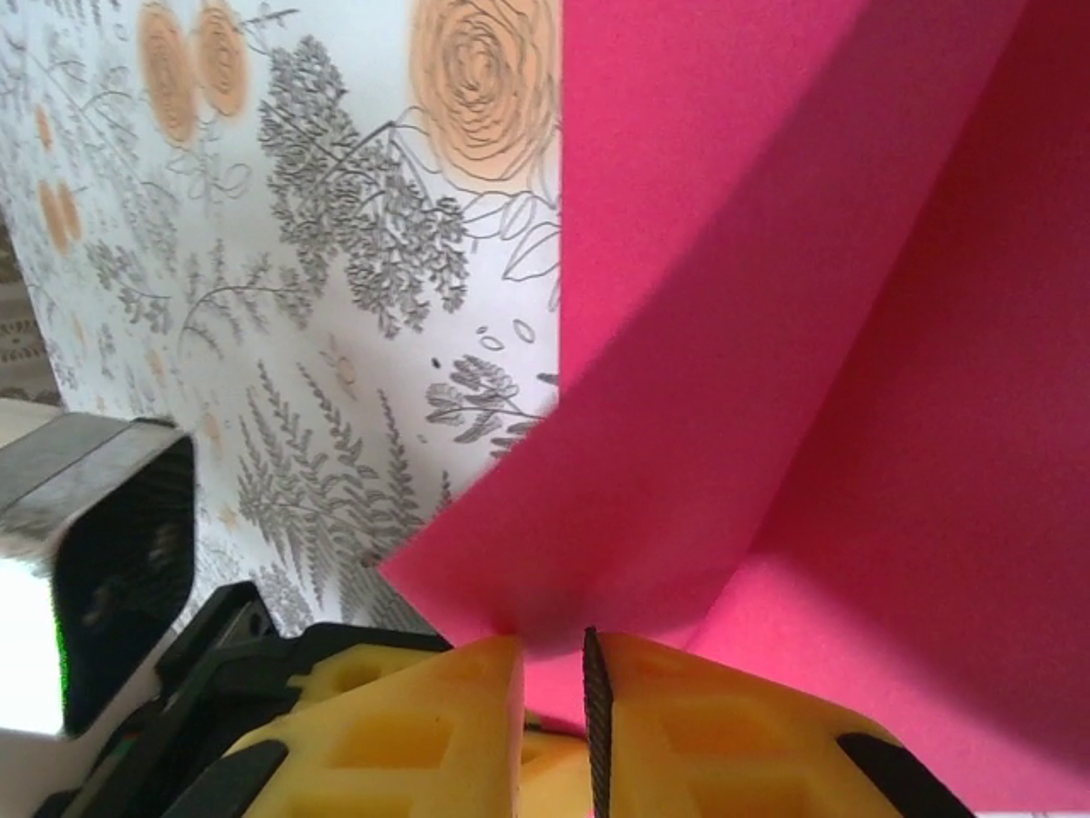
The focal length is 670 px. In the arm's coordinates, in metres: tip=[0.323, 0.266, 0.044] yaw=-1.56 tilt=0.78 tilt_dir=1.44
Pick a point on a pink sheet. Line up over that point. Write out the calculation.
Pink sheet: pixel (823, 169)
Going straight down, the gripper lands at: (565, 656)
Error right in the image ≈ 0.019 m
Error up in the image ≈ 0.065 m
Image right, in the arm's axes = (cos(yaw), sin(yaw)) = (cos(-1.56), sin(-1.56)) = (0.011, -1.000)
Image up, in the arm's axes = (-sin(yaw), cos(yaw)) = (1.000, 0.011)
Move = error right × image right + error up × image up = 0.019 × (0.011, -1.000) + 0.065 × (1.000, 0.011) = (0.065, -0.018) m
Goal = tip + move = (0.323, 0.266) + (0.065, -0.018) = (0.388, 0.248) m
Length of the move = √(0.065² + (-0.018)²) = 0.067 m
Lined up to begin with (within 0.02 m)? 0.067 ≥ 0.02, so no
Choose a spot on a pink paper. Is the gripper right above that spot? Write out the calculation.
Pink paper: pixel (913, 580)
Going straight down, the gripper lands at: (565, 656)
Error right in the image ≈ 0.034 m
Error up in the image ≈ 0.014 m
Image right, in the arm's axes = (cos(yaw), sin(yaw)) = (cos(-1.56), sin(-1.56)) = (0.011, -1.000)
Image up, in the arm's axes = (-sin(yaw), cos(yaw)) = (1.000, 0.011)
Move = error right × image right + error up × image up = 0.034 × (0.011, -1.000) + 0.014 × (1.000, 0.011) = (0.014, -0.034) m
Goal = tip + move = (0.323, 0.266) + (0.014, -0.034) = (0.337, 0.232) m
Length of the move = √(0.014² + (-0.034)²) = 0.037 m
Lined up (within 0.02 m)? 0.037 ≥ 0.02, so no
